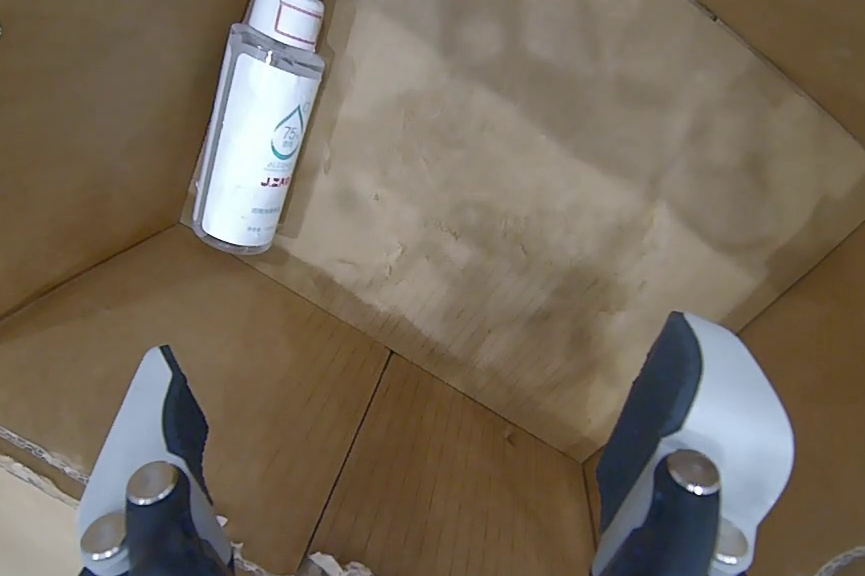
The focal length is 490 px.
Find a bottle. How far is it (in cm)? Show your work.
Position in the image: (272, 69)
Opposite edges: (221, 72), (315, 94)
Size in the image = √((315 − 221)² + (94 − 72)²) = 97 px
Physical size ≈ 4.0 cm
Depth = focal length × physical size / size in the image = 490 × 4.0 / 97 = 20.2 cm
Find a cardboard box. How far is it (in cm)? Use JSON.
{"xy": [645, 55], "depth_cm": 19.7}
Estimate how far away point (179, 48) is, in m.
0.182
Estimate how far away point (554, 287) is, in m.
0.255
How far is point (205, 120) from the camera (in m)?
0.233
